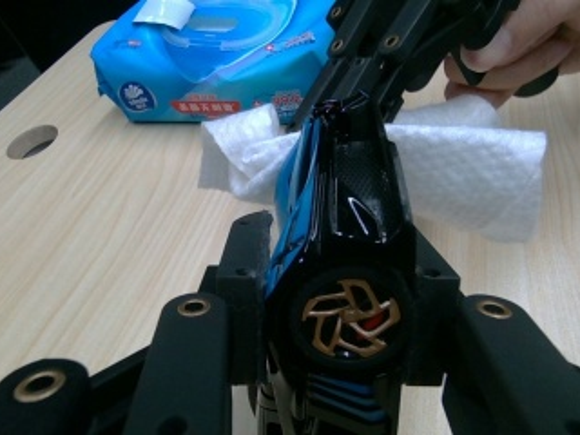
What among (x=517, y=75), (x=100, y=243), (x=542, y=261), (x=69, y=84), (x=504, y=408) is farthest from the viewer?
(x=69, y=84)

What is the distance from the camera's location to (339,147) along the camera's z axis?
0.088 meters

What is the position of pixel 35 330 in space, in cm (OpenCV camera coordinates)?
(-15.5, 6.9, 23.5)

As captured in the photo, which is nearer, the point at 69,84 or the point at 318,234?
the point at 318,234

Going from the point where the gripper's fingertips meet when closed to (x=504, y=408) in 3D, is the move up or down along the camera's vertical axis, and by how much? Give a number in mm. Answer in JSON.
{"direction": "down", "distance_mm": 18}

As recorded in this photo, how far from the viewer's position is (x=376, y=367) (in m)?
0.078

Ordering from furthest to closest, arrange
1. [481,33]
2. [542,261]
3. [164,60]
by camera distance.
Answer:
[164,60] → [542,261] → [481,33]

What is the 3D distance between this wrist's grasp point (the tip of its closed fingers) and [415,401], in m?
0.112

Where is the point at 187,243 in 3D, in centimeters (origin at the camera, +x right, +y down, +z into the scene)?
(-6.8, 1.7, 25.9)

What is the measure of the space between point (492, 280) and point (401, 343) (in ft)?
0.523

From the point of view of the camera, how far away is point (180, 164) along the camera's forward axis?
1.026ft

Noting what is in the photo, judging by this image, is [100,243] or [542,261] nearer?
[542,261]

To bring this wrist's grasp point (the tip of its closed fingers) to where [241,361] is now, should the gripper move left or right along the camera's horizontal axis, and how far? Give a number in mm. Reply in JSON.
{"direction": "left", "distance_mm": 18}

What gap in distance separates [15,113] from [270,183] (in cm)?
42.1

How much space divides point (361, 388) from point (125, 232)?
23.7 cm

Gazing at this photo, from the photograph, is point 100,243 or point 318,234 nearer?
point 318,234

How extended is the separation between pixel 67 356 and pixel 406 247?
0.723 feet

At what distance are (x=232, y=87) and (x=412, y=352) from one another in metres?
0.260

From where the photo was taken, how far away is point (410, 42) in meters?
0.133

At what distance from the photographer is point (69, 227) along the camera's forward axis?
0.943 ft

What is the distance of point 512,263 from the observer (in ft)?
0.703

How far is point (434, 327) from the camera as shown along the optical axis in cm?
7.8

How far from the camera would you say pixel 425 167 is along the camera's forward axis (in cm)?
13.3

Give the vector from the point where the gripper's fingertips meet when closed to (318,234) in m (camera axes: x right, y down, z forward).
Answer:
(-0.003, -0.004, -0.039)

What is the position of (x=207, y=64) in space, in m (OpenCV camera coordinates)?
(-0.063, -0.117, 0.300)

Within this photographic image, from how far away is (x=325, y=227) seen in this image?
75 millimetres

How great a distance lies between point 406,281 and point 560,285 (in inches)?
6.85
